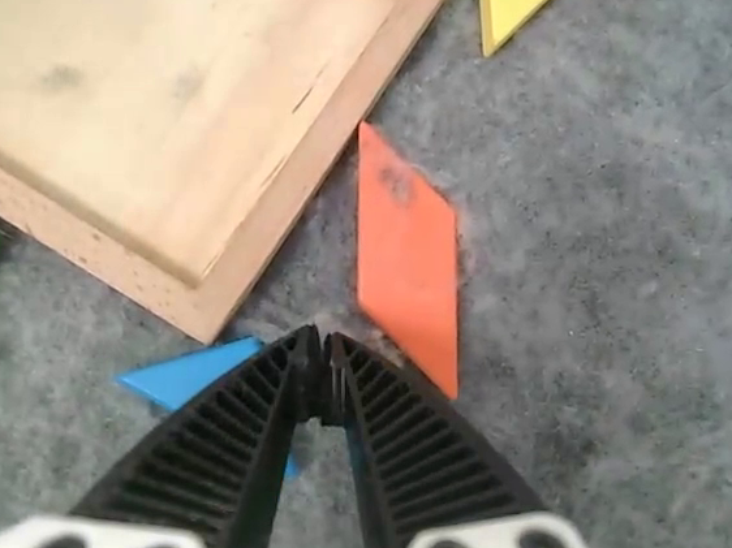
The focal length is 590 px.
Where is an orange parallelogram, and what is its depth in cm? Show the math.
Pixel: (407, 220)
Edge pixels: (358, 260), (456, 259)
Size in the image = √((456 - 358)² + (260 - 259)²) = 98 px
True size ≈ 2.5 cm
Distance = focal length · true size / size in the image = 590 · 2.5 / 98 = 15.1 cm
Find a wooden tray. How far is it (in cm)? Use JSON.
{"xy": [149, 100], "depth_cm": 15.3}
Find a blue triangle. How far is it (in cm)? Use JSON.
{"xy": [172, 383], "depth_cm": 13.8}
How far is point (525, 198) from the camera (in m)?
0.167
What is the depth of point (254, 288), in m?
0.152
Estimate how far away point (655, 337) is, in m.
0.166
